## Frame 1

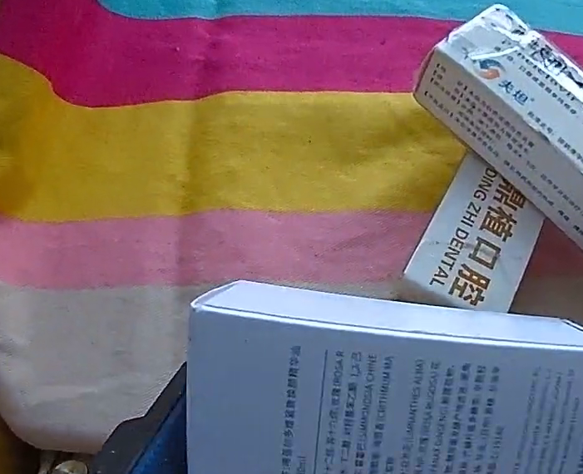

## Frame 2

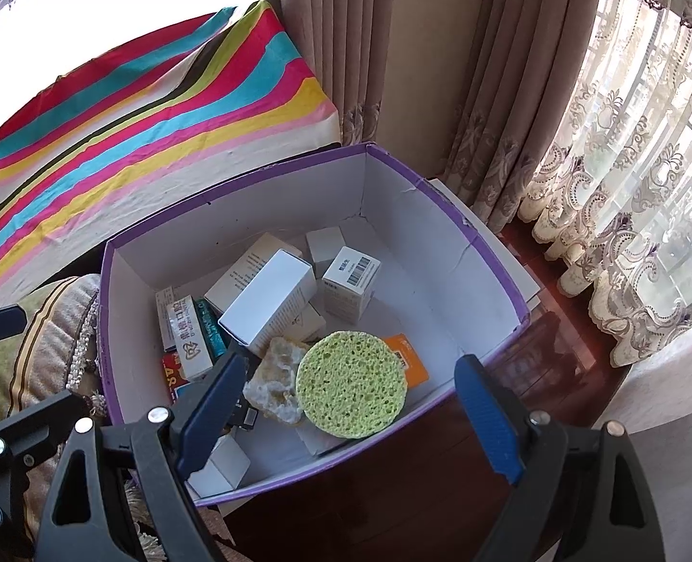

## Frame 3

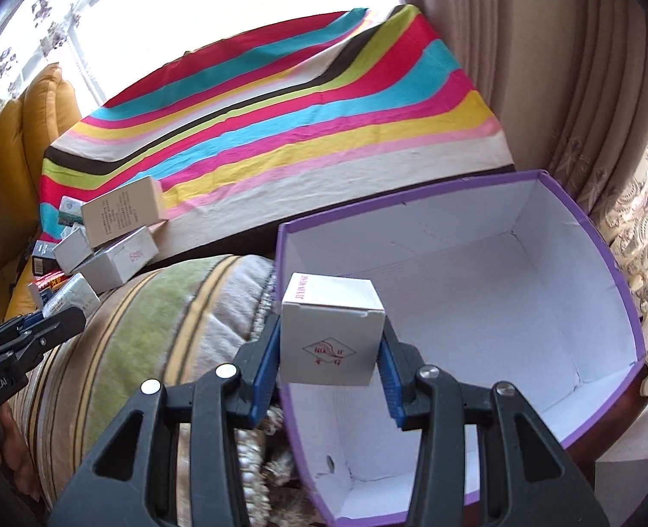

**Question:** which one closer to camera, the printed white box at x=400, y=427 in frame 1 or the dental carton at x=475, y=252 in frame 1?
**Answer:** the printed white box

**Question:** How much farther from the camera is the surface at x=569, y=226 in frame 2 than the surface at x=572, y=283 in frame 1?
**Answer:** 590 mm

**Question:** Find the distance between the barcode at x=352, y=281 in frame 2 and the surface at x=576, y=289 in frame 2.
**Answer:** 870 mm

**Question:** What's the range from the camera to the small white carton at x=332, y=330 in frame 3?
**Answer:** 99 mm

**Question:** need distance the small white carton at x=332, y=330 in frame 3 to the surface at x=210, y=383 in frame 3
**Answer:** 49 mm

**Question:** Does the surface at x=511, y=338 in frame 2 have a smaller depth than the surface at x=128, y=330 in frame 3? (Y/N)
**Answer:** N

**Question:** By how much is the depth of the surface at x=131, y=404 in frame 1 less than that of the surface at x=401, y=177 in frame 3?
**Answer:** 107 mm

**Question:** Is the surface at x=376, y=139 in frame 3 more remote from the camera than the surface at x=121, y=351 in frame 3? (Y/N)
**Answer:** Y

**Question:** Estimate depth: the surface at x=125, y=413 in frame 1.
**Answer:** 134 mm

